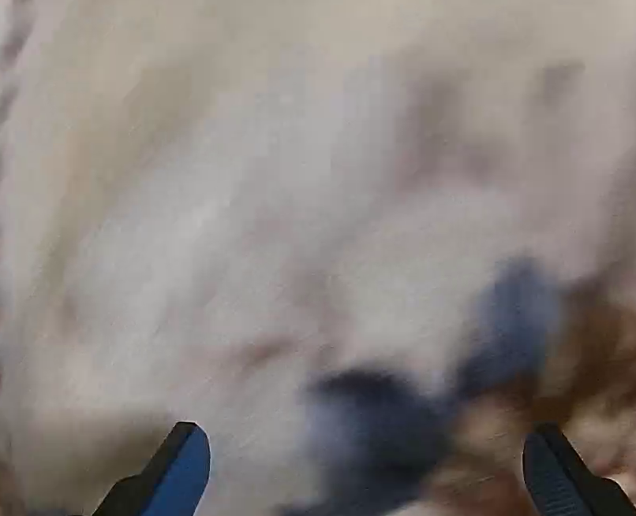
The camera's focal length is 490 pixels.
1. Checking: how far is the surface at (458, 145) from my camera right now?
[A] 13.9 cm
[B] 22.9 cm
A
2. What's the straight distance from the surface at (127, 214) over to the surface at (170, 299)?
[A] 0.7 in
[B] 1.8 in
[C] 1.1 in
C
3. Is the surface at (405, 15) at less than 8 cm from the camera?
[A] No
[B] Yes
A
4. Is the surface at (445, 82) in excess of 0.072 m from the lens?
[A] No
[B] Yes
B
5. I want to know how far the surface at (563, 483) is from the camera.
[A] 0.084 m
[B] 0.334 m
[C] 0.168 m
A
